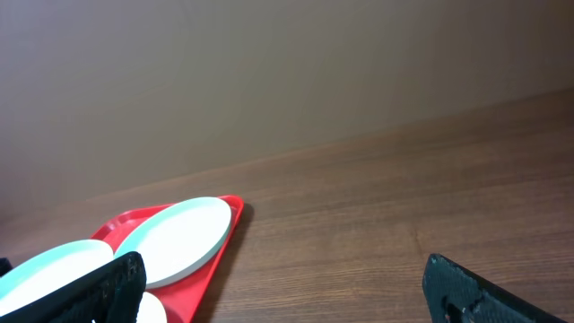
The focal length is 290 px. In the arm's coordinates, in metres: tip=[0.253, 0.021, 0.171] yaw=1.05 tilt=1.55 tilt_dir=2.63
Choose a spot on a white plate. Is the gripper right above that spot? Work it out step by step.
White plate: at (178, 239)
Going straight down, the gripper lands: below the image
Gap right in the image ≈ -0.227 m
Gap up in the image ≈ 0.283 m
Image right, in the arm's axes = (cos(yaw), sin(yaw)) = (cos(1.05), sin(1.05)) = (0.498, 0.867)
Image up, in the arm's axes = (-sin(yaw), cos(yaw)) = (-0.867, 0.498)
Move = gap right × image right + gap up × image up = -0.227 × (0.498, 0.867) + 0.283 × (-0.867, 0.498) = (-0.358, -0.056) m
New position = tip + move = (0.253, 0.021) + (-0.358, -0.056) = (-0.105, -0.035) m
Length of the move = √((-0.358)² + (-0.056)²) = 0.362 m
Lined up (within 0.02 m)? 0.362 ≥ 0.02, so no
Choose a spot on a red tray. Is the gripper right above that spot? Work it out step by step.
Red tray: at (180, 295)
Going straight down, the gripper lands: below the image
Gap right in the image ≈ -0.183 m
Gap up in the image ≈ 0.170 m
Image right, in the arm's axes = (cos(yaw), sin(yaw)) = (cos(1.05), sin(1.05)) = (0.498, 0.867)
Image up, in the arm's axes = (-sin(yaw), cos(yaw)) = (-0.867, 0.498)
Move = gap right × image right + gap up × image up = -0.183 × (0.498, 0.867) + 0.170 × (-0.867, 0.498) = (-0.239, -0.074) m
New position = tip + move = (0.253, 0.021) + (-0.239, -0.074) = (0.014, -0.053) m
Length of the move = √((-0.239)² + (-0.074)²) = 0.250 m
Lined up (within 0.02 m)? 0.250 ≥ 0.02, so no
